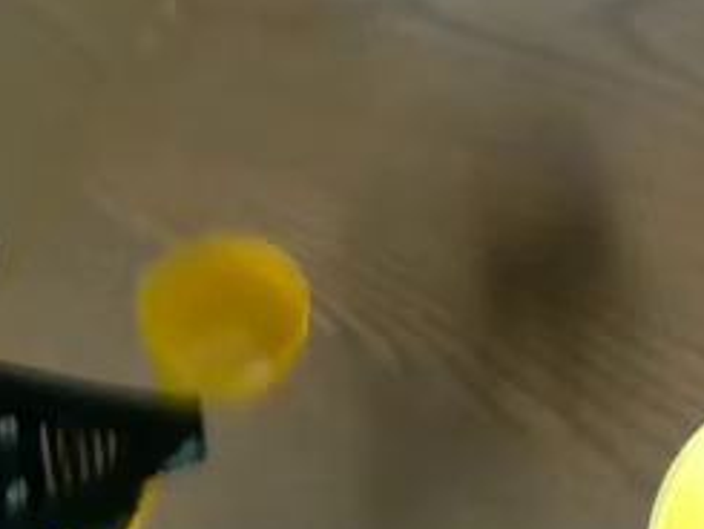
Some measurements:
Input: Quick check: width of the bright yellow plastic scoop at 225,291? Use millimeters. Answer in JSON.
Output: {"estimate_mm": 63}
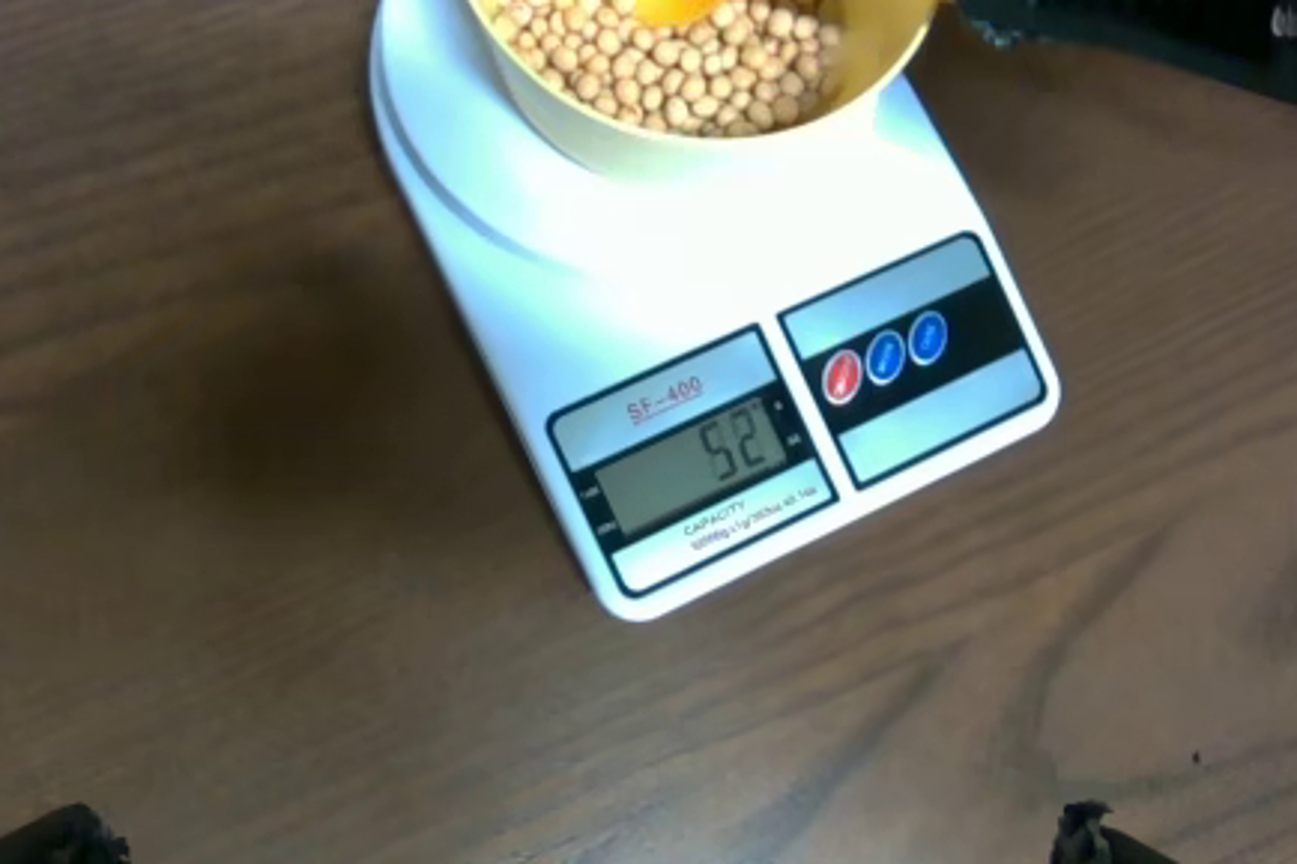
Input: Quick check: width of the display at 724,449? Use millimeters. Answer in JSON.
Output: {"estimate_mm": 20}
